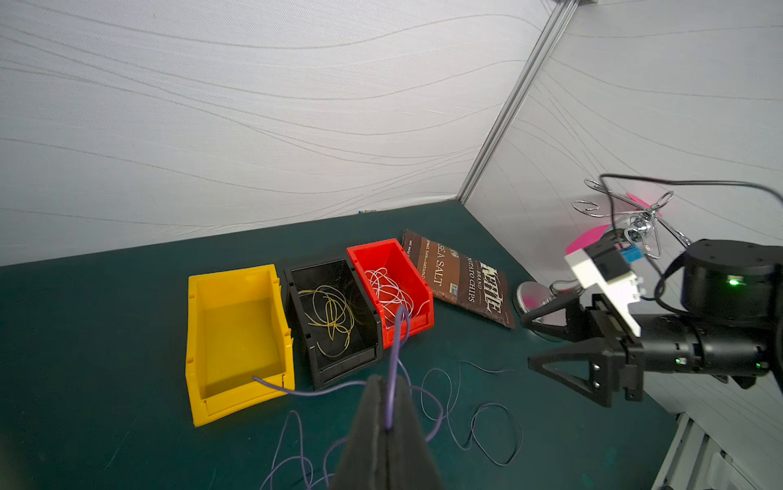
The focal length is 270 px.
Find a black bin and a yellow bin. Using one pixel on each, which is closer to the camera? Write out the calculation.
Black bin: at (335, 272), depth: about 52.5 cm
Yellow bin: at (237, 325), depth: about 44.8 cm
Compare the depths: 44.8 < 52.5
Closer to the camera: yellow bin
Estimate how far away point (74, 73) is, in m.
0.34
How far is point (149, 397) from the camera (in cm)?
35.8
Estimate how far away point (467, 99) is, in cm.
70.7
